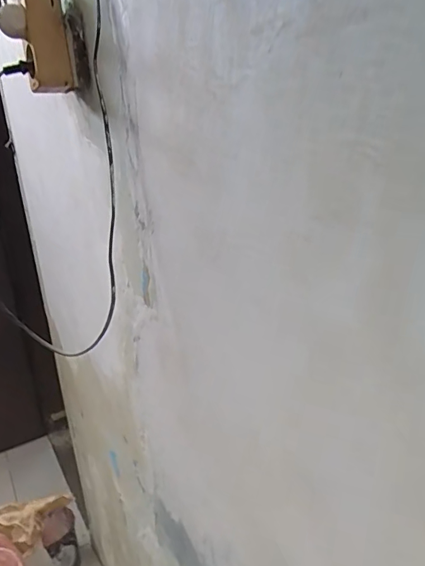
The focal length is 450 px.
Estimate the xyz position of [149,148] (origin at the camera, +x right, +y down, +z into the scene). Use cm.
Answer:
(-6.1, -13.1, 42.5)

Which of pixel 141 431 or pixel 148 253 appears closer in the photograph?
pixel 148 253

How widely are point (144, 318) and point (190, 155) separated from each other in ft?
0.81

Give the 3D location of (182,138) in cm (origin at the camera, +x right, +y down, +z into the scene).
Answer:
(-2.5, -11.9, 36.2)

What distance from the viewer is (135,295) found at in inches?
21.83

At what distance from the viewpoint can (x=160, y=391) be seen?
57.3 centimetres

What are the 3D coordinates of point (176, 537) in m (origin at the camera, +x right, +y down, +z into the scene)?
(-0.054, 0.377, 0.679)

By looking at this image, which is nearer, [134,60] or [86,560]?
[134,60]

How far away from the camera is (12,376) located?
2.20 m

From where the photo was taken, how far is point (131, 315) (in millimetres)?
595

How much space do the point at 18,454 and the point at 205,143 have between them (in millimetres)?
2116

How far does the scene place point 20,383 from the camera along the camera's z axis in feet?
7.18

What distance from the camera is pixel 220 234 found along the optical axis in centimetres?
35.3

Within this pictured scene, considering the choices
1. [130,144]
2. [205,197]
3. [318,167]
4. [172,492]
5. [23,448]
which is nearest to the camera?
[318,167]

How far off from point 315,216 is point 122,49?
0.939ft

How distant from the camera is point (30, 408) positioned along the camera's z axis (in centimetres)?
214.6

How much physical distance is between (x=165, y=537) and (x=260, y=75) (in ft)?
2.31

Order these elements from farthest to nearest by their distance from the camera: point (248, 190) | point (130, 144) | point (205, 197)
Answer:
point (130, 144) → point (205, 197) → point (248, 190)

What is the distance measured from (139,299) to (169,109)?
25.0cm

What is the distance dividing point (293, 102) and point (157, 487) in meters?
0.62

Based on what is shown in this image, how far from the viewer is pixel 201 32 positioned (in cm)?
30.2

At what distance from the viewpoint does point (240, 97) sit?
11.48 inches

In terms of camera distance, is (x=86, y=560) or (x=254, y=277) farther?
(x=86, y=560)
